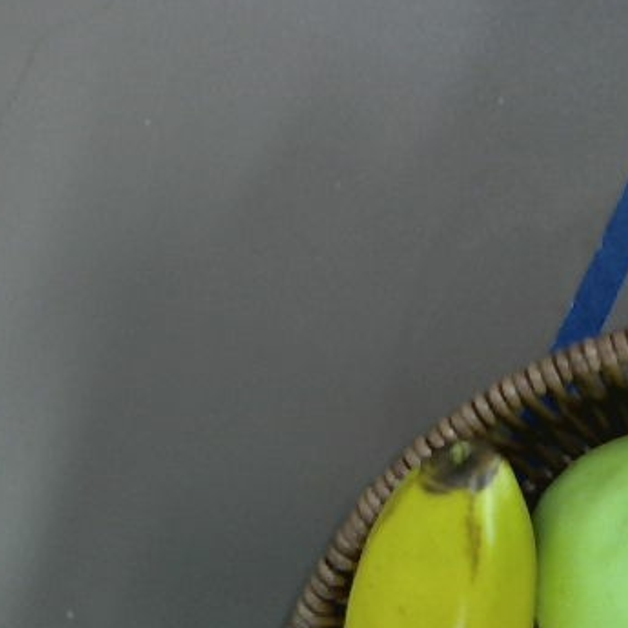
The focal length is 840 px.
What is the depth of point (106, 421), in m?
0.246
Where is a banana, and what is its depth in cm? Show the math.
Position in the image: (445, 577)
Opposite edges: (366, 545), (534, 545)
Apparent size = 534 - 366 = 168 px
Physical size: about 3.4 cm
Distance = focal length * physical size / apparent size = 840 * 3.4 / 168 = 17.0 cm
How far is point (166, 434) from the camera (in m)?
0.243
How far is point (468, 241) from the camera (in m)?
0.227
